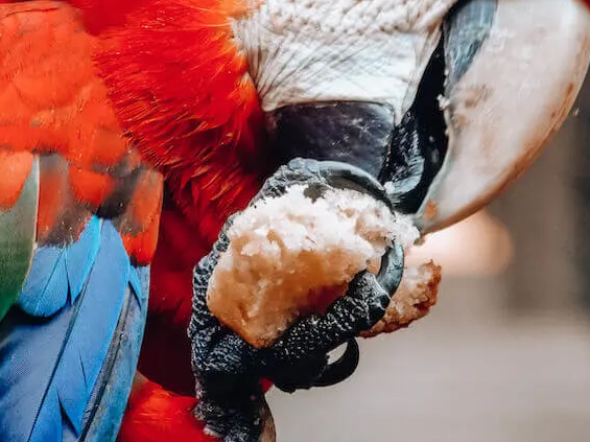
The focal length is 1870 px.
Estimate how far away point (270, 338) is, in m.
0.46
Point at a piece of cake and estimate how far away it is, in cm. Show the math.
Pixel: (311, 262)
Opposite edges: (211, 277), (414, 241)
Span in pixels = sqrt((414 - 211)^2 + (277 - 241)^2) = 206 px
Actual span: about 5.0 cm
Depth = focal length * actual span / span in pixels = 1870 * 5.0 / 206 = 45.4 cm
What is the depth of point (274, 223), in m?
0.45
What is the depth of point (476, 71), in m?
0.49
